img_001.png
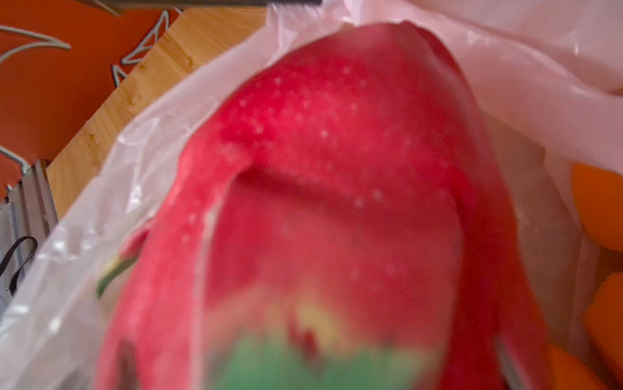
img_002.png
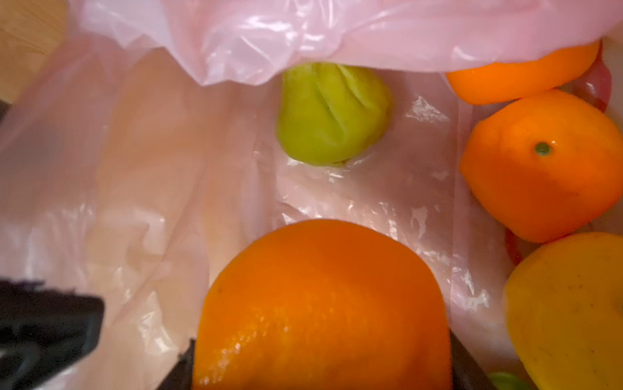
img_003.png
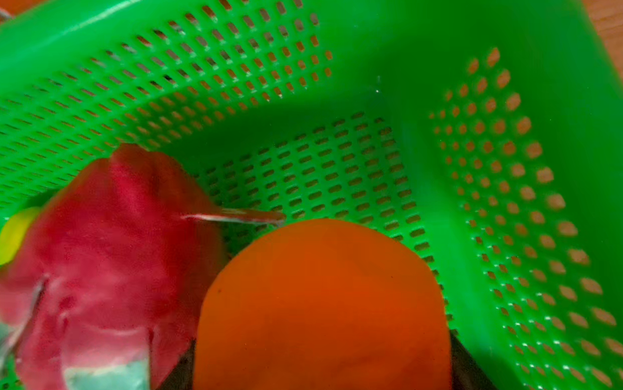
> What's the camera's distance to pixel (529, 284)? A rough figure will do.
about 0.12 meters
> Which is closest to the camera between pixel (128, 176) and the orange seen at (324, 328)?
the orange seen at (324, 328)
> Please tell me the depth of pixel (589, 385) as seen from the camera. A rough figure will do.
about 0.11 meters
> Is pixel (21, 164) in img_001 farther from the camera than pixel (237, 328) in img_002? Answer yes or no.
yes
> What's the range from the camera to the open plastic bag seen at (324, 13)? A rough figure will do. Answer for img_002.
about 0.08 meters
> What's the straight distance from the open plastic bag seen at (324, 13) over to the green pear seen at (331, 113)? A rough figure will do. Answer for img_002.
about 0.10 meters
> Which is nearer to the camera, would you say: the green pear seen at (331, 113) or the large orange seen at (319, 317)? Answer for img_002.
the large orange
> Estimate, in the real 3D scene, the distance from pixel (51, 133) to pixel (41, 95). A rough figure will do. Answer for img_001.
about 0.06 meters
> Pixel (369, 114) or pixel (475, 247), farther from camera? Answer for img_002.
pixel (475, 247)
